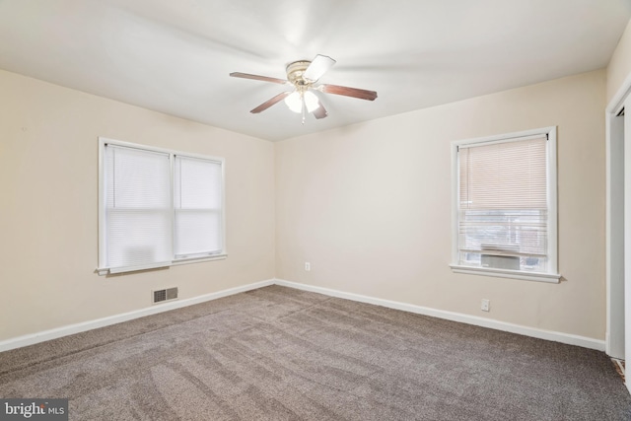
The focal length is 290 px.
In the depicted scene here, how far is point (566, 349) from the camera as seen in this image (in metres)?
2.67

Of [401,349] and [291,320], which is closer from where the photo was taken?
[401,349]

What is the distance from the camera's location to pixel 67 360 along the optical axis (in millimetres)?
2523

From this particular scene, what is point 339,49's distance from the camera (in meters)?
2.32

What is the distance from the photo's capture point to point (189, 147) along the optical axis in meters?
4.09

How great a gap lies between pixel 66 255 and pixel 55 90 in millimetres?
1701

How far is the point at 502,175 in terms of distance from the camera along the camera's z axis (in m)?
3.17

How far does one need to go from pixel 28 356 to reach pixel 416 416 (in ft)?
10.8

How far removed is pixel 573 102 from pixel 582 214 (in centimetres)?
107

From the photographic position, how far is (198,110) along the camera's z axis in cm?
367

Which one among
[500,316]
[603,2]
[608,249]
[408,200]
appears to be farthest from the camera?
[408,200]

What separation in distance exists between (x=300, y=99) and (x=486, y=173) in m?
2.22

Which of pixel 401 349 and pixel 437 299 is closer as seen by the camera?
pixel 401 349

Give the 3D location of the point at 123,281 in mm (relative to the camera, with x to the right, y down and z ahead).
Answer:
(-2274, 842, 3449)

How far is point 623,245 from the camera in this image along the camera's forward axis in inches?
95.3

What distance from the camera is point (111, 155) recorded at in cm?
336

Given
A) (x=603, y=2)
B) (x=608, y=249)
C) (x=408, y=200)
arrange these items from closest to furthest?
(x=603, y=2) → (x=608, y=249) → (x=408, y=200)

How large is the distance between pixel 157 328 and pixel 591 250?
175 inches

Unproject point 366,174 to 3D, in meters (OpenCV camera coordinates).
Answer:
(0.72, -0.52, 4.14)

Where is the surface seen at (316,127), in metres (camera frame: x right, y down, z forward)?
(0.02, -1.27, 4.45)

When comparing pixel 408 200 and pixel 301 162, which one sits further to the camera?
pixel 301 162

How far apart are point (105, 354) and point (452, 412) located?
287 centimetres

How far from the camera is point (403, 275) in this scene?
3785mm
